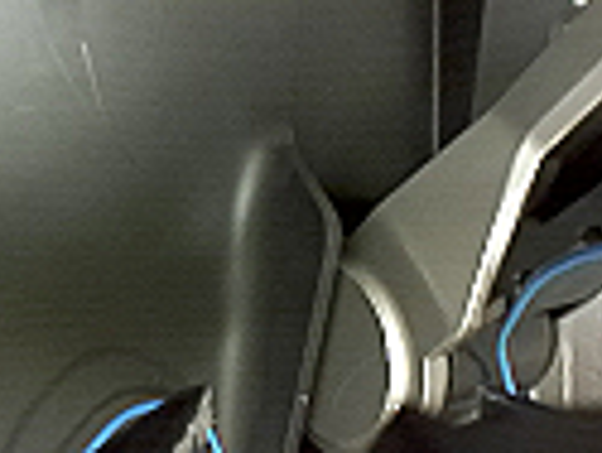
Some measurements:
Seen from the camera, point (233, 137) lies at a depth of 23cm.
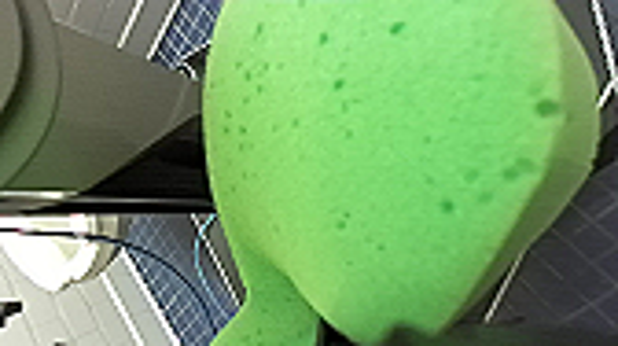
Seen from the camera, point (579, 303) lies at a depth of 34cm.
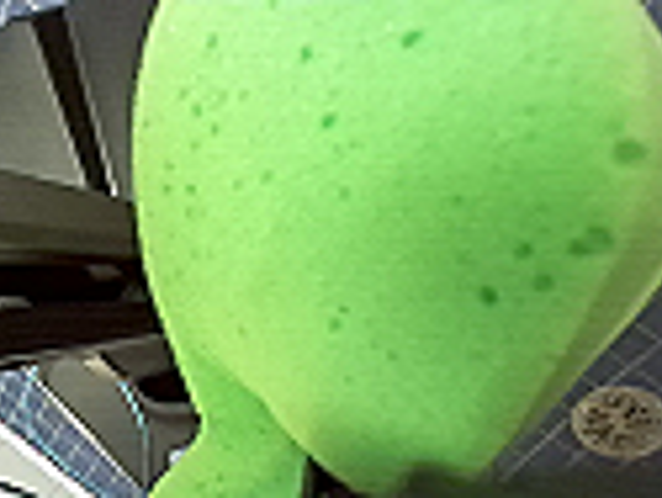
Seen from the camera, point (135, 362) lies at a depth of 36cm.
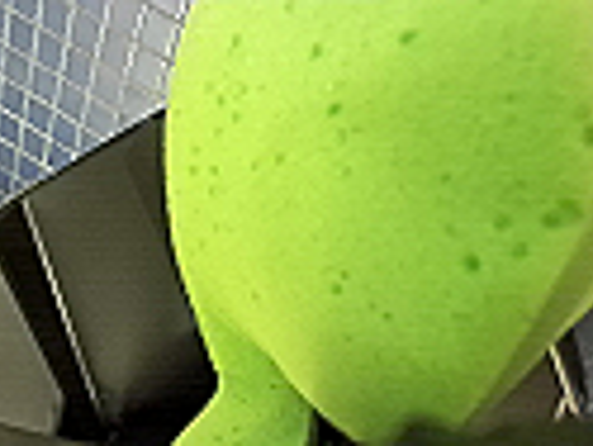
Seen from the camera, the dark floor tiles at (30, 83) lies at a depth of 63cm.
